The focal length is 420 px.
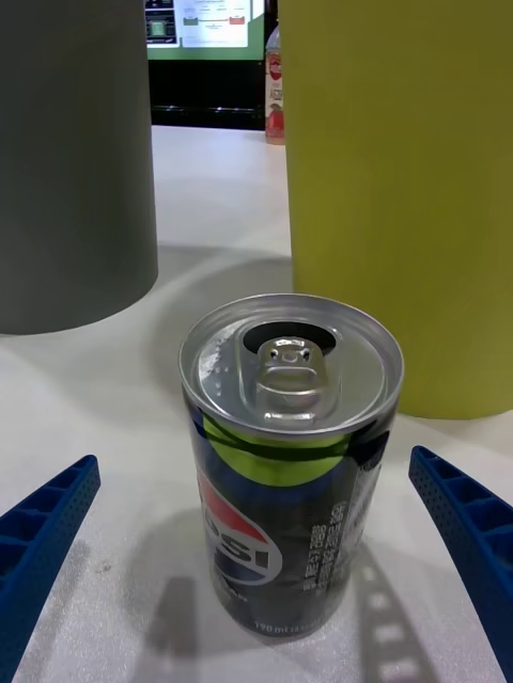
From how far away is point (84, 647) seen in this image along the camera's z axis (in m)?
0.14

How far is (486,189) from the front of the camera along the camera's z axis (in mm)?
143

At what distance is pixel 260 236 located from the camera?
422 mm

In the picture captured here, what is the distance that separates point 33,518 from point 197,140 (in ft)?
2.75

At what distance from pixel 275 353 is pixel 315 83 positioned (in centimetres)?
11.9

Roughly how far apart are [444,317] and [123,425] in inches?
6.49

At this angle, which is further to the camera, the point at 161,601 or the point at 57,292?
the point at 57,292

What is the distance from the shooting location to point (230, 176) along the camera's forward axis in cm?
60.2

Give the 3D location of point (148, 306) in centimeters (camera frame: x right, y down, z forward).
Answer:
(-7.8, -2.9, 31.7)

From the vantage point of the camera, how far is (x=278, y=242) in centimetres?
41.0

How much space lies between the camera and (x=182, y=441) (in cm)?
21.1

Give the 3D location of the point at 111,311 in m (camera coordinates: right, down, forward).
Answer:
(-0.102, -0.025, 0.305)

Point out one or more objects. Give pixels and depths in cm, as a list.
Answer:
- gray wall (76, 160): 23.9 cm
- green wall (395, 160): 15.0 cm

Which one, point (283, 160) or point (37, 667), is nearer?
point (37, 667)

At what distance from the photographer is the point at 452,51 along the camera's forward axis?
123mm

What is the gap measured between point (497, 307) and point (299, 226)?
0.10 m

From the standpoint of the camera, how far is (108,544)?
0.547 feet

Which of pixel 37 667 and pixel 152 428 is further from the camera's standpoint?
pixel 152 428
